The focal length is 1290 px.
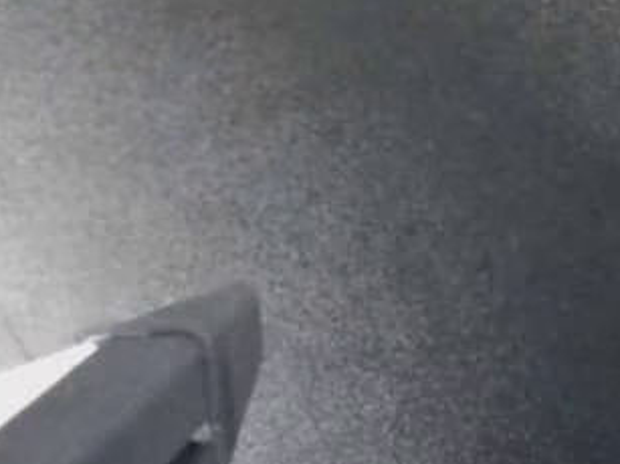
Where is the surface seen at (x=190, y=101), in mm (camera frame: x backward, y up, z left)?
(-300, 30, 27)

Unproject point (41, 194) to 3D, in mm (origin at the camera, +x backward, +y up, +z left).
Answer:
(-303, 8, 61)

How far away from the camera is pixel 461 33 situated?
288 mm

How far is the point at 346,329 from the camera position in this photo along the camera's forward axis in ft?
0.920

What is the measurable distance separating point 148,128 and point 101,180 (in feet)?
0.053

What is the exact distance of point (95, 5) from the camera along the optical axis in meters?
0.310

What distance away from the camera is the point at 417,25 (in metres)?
0.291

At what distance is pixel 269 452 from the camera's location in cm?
27.9

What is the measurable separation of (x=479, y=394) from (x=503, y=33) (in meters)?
0.080

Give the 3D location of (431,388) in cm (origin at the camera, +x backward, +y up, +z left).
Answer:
(-27.3, -3.3, -2.6)

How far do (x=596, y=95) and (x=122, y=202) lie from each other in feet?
0.358

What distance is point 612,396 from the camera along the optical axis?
0.264m

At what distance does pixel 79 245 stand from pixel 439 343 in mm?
86

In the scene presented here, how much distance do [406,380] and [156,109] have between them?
0.086m

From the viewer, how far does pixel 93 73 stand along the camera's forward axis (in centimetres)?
30.7

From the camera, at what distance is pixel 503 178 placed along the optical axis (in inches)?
10.99

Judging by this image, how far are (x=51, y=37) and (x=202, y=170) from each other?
50 millimetres

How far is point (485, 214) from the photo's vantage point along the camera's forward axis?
27.8 centimetres
